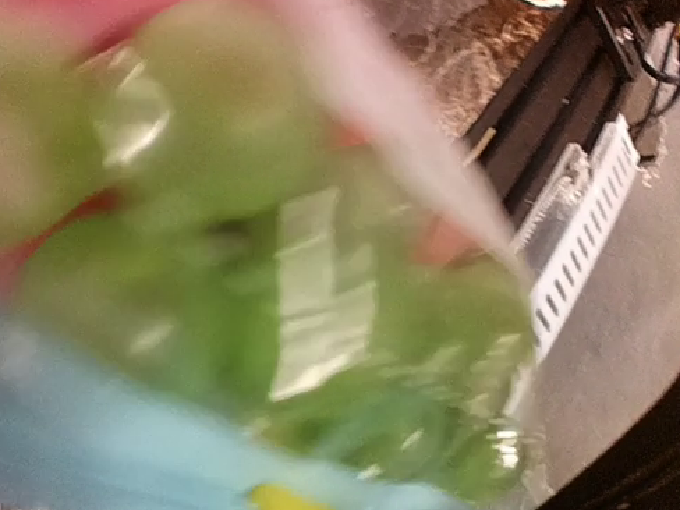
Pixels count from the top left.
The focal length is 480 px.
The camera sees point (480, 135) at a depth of 21.1 cm.
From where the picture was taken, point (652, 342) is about 33.3 cm away.
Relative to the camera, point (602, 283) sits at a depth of 27.6 cm.
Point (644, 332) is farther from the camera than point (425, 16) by 12.9 cm.
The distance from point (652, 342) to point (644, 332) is 2.5 cm.
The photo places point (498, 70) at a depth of 21.7 cm.
